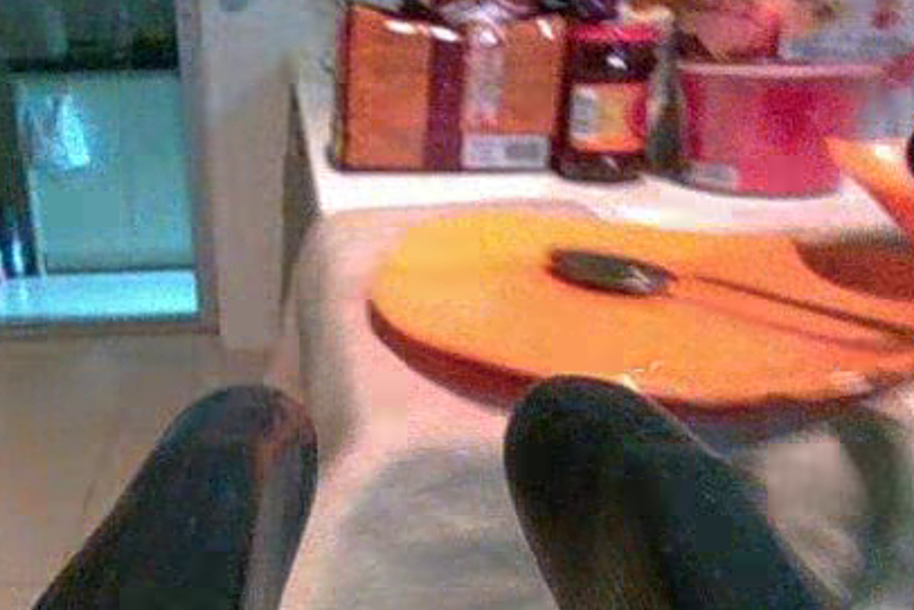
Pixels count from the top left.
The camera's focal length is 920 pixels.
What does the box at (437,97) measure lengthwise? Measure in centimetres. 16.1 cm
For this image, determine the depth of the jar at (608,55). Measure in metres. 0.627 m
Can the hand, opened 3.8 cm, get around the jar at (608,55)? no
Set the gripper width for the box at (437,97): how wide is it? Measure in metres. 0.098 m
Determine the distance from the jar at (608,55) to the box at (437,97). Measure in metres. 0.122 m
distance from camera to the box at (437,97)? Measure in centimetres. 66.8 cm
